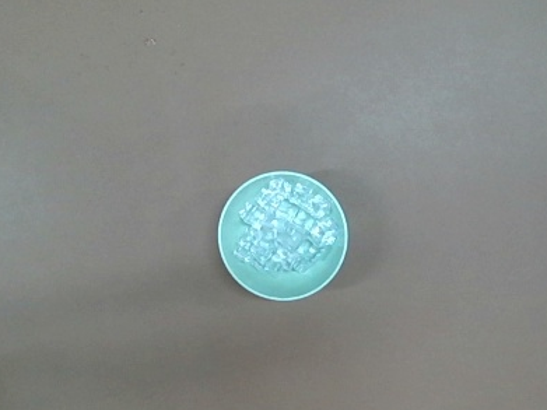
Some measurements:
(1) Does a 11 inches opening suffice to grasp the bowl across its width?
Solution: yes
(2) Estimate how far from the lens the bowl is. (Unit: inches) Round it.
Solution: 23 inches
